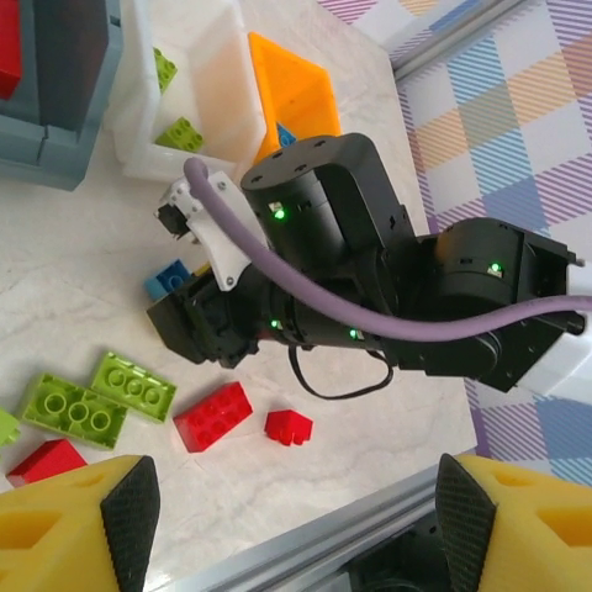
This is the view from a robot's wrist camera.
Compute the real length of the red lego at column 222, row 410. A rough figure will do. Roughly 64 millimetres.
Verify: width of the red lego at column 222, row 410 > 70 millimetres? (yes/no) no
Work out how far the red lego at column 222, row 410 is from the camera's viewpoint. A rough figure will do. The camera is 402 millimetres from the red lego at column 222, row 410.
